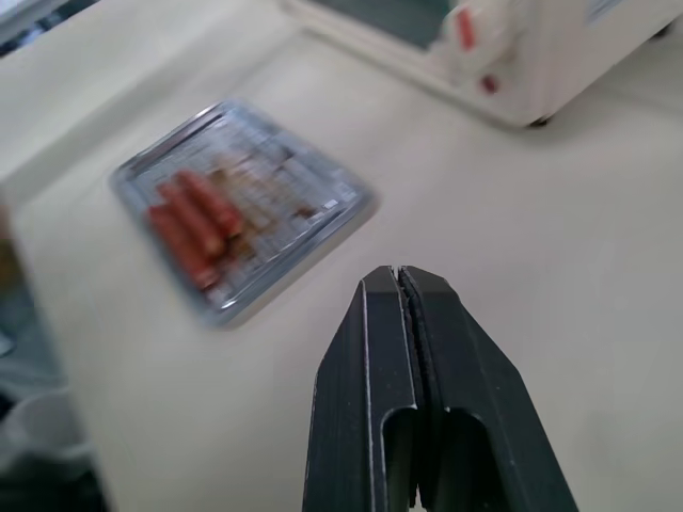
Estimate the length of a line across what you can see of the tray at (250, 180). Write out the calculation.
Actual size ≈ 14.4 cm
Endpoints: (161, 255), (300, 139)
Size in the image = √((300 − 161)² + (255 − 139)²) = 181 px
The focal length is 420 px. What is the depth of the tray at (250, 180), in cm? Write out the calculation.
Distance = focal length × actual size ÷ size in the image = 420 × 14.4 ÷ 181 = 33.4 cm
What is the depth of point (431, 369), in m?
0.062
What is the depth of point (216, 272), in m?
0.289
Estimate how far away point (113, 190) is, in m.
0.382
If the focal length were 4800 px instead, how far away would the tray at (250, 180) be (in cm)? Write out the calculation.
Distance = focal length × actual size ÷ size in the image = 4800 × 14.4 ÷ 181 = 381.9 cm
